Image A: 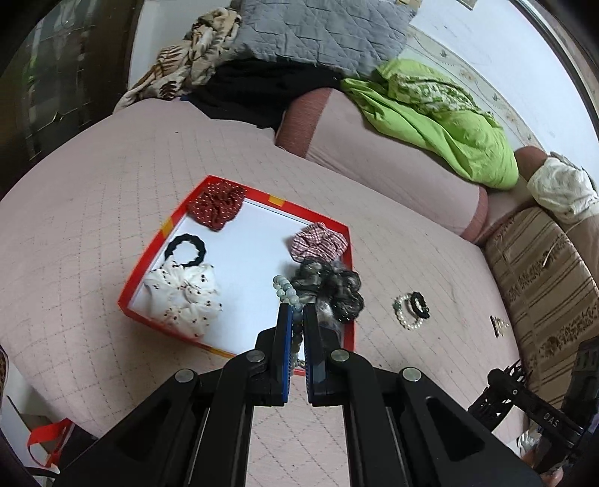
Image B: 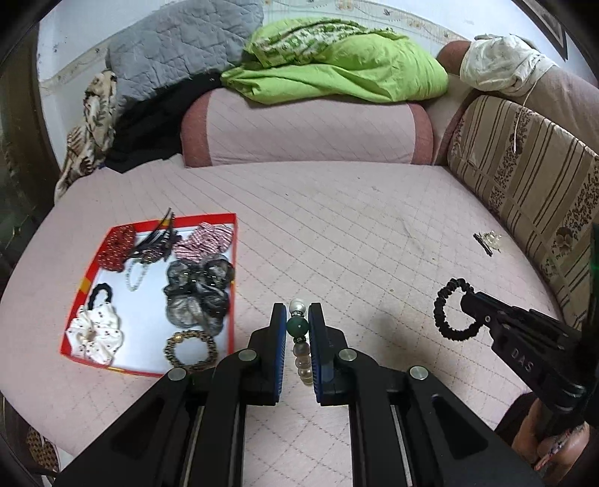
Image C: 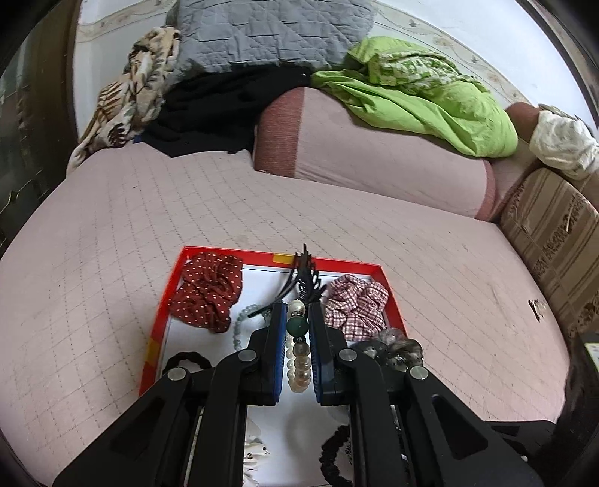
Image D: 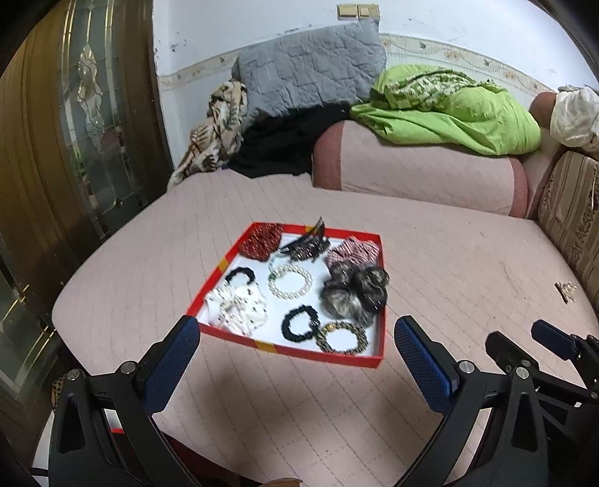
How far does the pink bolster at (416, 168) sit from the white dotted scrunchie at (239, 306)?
618mm
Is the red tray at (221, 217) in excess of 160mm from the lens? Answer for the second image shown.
yes
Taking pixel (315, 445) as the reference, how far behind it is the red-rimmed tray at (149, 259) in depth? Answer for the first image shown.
54mm
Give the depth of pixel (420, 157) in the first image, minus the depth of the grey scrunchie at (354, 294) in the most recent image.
294mm
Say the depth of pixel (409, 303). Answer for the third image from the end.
288mm
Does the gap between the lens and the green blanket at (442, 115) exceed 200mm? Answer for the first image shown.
yes
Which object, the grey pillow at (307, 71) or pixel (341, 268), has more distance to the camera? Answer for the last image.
the grey pillow at (307, 71)
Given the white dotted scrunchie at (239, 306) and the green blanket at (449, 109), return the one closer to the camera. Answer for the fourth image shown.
the white dotted scrunchie
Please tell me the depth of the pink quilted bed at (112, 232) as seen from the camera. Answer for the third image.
279mm
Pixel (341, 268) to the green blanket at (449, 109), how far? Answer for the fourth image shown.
643mm
